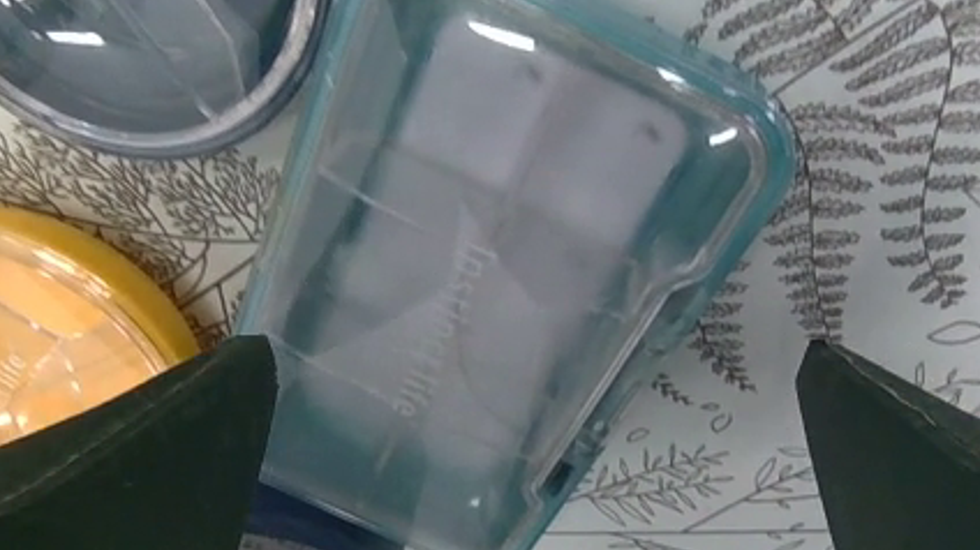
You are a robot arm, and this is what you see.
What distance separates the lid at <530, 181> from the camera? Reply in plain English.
The depth of the lid at <530, 181> is 154 millimeters.
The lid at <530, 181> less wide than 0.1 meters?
Yes
